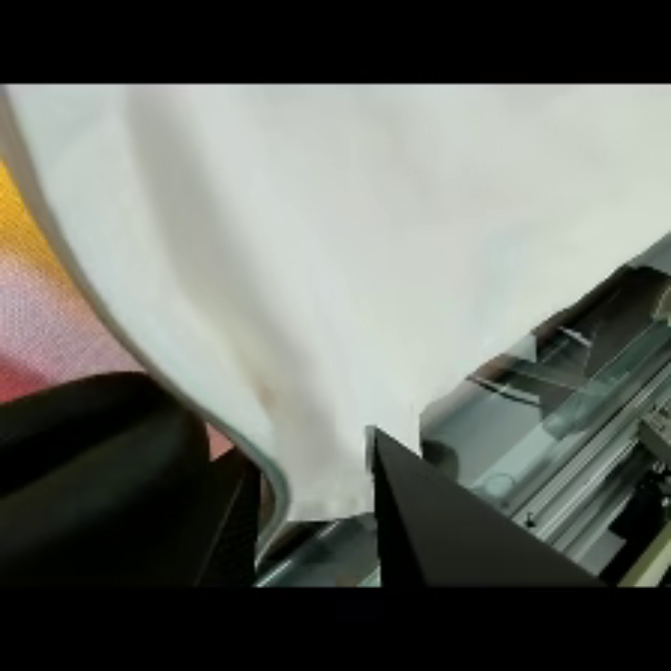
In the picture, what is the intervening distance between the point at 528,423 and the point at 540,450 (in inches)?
1.78

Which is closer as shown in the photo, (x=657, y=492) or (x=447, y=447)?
(x=447, y=447)

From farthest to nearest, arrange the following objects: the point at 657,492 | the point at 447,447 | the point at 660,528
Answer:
the point at 660,528, the point at 657,492, the point at 447,447

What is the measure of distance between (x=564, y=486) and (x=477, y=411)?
148 mm

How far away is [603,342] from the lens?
0.445 meters

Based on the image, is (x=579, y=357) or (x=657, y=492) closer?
(x=579, y=357)

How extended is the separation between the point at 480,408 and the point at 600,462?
175 mm

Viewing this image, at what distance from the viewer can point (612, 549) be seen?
0.929m

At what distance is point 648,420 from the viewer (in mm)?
524

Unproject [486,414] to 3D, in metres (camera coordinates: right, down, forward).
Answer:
(0.093, 0.036, 0.384)

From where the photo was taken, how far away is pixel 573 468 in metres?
0.496

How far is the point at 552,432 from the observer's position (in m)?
0.436

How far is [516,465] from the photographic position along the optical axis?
42.1 cm

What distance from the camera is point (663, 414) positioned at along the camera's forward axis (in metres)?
0.530

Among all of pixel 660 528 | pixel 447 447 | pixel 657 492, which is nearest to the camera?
pixel 447 447

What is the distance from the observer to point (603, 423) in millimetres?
519

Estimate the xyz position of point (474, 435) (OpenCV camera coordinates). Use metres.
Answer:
(0.086, 0.047, 0.380)

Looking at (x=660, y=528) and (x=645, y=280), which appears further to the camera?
(x=660, y=528)

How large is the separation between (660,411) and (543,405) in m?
0.177

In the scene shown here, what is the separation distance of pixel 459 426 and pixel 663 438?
0.728ft

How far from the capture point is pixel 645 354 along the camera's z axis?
0.502m

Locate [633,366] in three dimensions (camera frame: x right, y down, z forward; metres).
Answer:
(0.221, 0.014, 0.495)

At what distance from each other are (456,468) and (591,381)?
0.407 ft
